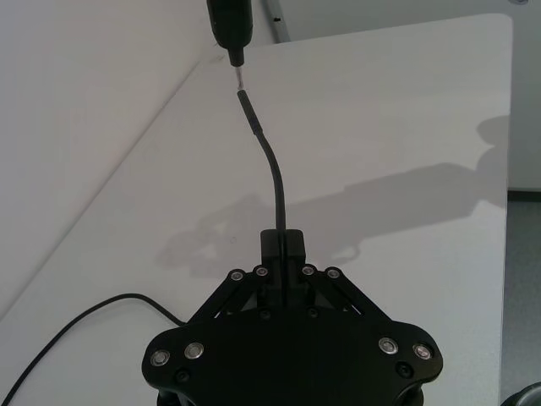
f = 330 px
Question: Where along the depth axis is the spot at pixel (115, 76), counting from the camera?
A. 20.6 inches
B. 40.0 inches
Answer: A

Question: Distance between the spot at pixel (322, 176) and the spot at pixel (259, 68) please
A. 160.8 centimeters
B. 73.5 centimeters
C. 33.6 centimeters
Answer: C

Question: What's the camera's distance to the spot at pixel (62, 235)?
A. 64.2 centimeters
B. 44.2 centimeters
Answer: B

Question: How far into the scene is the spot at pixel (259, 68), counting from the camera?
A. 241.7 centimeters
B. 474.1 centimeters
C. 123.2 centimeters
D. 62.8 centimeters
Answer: D

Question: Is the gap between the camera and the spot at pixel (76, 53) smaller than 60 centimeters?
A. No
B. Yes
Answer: B

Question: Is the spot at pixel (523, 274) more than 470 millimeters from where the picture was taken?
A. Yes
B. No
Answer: A

